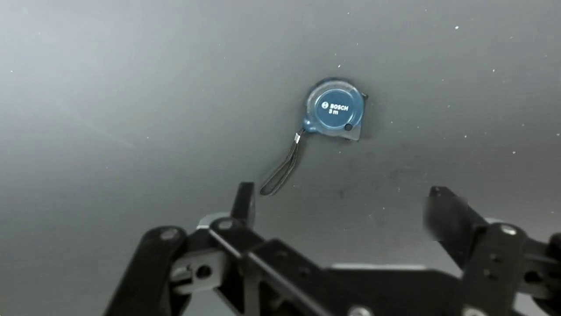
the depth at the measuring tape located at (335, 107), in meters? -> ~0.329 meters.
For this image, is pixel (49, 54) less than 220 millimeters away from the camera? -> No.
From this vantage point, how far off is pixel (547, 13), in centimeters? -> ~31.7 centimeters.
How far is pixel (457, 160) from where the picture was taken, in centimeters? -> ~36.6 centimeters.
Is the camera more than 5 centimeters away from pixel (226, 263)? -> Yes.
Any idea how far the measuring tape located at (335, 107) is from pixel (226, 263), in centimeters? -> ~24.4 centimeters.
